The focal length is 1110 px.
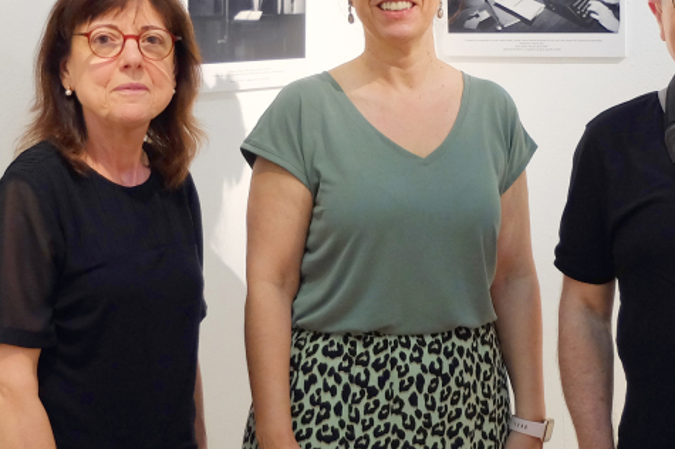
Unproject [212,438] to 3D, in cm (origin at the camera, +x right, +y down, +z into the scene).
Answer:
(-33, 57, 300)

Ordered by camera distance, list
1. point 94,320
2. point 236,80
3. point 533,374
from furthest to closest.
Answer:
point 236,80 > point 533,374 > point 94,320

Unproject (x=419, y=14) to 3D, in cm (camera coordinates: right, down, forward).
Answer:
(16, -41, 215)

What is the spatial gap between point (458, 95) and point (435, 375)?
0.57m

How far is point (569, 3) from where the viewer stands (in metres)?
3.24

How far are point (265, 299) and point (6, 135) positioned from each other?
0.66m

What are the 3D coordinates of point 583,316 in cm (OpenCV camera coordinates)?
(50, 19, 222)

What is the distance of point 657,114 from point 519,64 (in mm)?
1302

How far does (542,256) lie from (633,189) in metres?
1.40

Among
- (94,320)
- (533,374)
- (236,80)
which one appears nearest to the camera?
(94,320)

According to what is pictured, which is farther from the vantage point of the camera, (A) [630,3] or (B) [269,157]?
(A) [630,3]

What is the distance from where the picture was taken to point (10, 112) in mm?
2322

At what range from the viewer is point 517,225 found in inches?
89.9

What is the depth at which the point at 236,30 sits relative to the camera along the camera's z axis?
2970mm

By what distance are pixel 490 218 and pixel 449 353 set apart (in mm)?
276

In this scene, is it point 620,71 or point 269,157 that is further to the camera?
point 620,71

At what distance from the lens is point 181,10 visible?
2045 mm

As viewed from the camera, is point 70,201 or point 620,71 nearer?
point 70,201

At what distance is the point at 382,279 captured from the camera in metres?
2.09

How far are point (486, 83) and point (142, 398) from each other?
960mm

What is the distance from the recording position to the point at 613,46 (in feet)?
10.5

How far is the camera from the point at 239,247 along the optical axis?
10.1ft

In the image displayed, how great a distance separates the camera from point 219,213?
9.84ft
